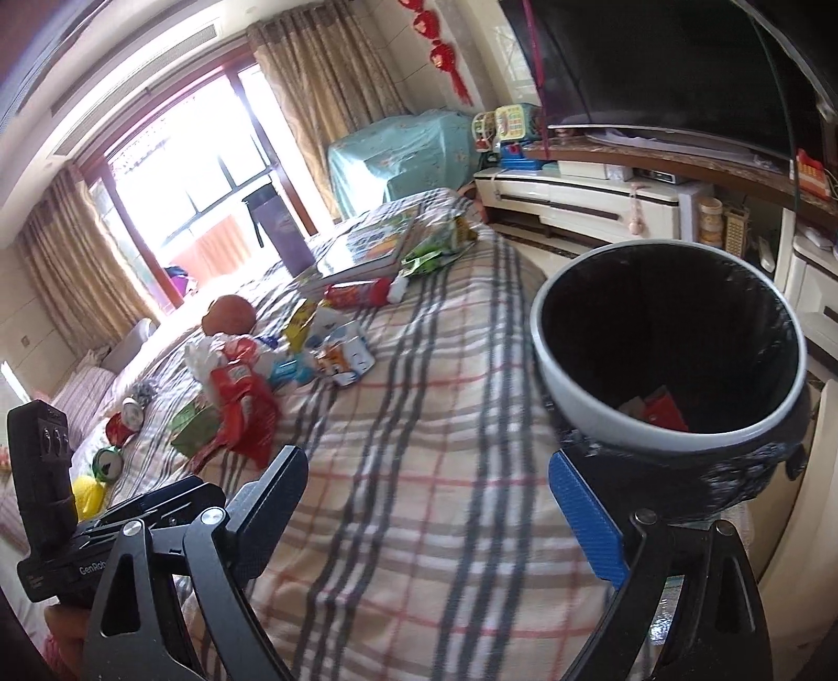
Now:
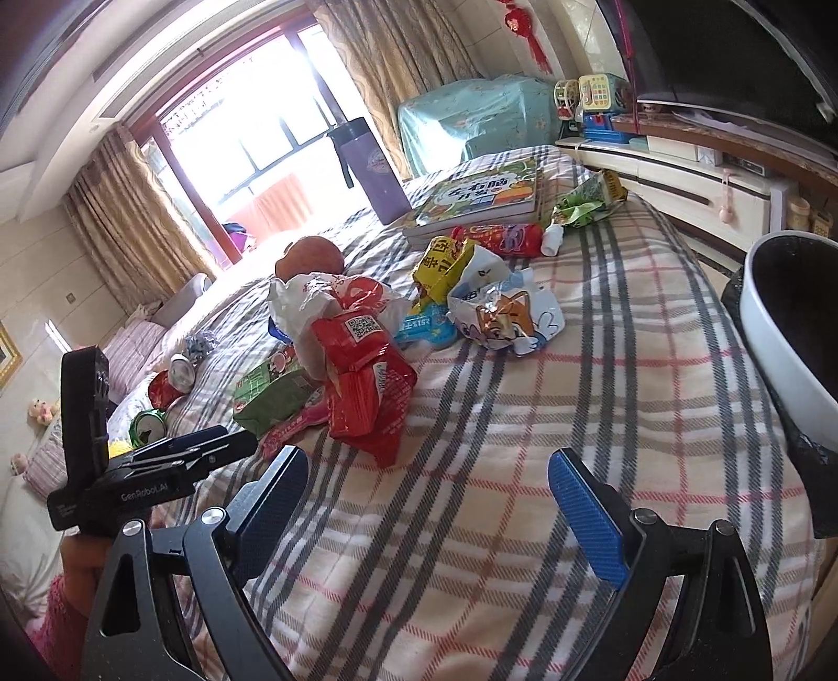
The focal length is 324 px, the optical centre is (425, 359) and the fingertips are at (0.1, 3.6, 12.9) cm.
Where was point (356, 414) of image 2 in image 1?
[232, 432]
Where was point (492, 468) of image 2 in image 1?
[319, 463]
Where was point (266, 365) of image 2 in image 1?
[192, 404]
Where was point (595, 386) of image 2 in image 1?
[391, 404]
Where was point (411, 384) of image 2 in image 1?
[275, 410]
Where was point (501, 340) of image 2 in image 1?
[328, 376]
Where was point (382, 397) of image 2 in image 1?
[249, 419]
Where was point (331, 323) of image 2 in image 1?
[222, 372]
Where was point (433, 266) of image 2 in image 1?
[296, 324]
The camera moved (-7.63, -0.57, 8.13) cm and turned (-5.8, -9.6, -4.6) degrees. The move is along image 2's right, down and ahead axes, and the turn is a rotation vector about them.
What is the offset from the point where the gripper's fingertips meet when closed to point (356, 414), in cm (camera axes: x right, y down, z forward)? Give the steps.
Match in image 1: (232, 432)
Lens distortion: too large to triangulate
Depth ≈ 14.4 cm
Right of the camera = (x - centre x) * depth / focal length = (356 - 425) * 14.4 / 324 = -3.1 cm
Down from the camera = (y - centre y) * depth / focal length = (414 - 359) * 14.4 / 324 = 2.4 cm
From the fingertips = (right, down, depth) - fingertips = (-3.1, 2.4, 14.4) - (0.1, 3.6, 12.9) = (-3.2, -1.2, 1.5) cm
Would closing now pinch that exact spot? no
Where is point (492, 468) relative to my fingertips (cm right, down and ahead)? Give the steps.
Match in image 1: (319, 463)
Lens distortion: too large to triangulate
Depth ≈ 14.8 cm
Right of the camera ≈ 3.2 cm
Down from the camera ≈ 5.2 cm
From the fingertips = (right, down, depth) - fingertips = (3.2, 5.2, 14.8) - (0.1, 3.6, 12.9) = (3.1, 1.6, 1.9) cm
Would closing now pinch that exact spot? no
